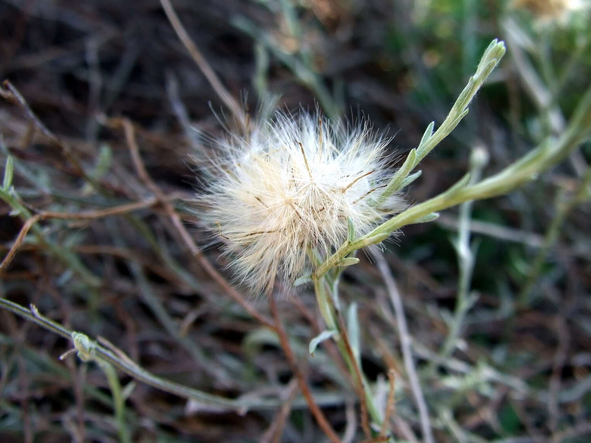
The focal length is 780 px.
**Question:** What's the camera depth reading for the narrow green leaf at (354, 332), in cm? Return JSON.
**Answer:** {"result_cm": 10.2}

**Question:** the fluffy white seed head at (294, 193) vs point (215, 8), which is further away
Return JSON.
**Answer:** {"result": "point (215, 8)"}

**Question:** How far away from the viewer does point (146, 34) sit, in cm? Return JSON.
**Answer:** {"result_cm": 22.1}

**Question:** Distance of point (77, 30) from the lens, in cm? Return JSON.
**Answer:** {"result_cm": 22.7}

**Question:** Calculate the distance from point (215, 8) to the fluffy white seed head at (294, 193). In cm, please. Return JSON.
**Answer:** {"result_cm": 15.3}

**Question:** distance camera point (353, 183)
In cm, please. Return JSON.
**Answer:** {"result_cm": 9.1}

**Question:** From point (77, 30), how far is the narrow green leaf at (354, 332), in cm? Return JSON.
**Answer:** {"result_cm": 16.1}

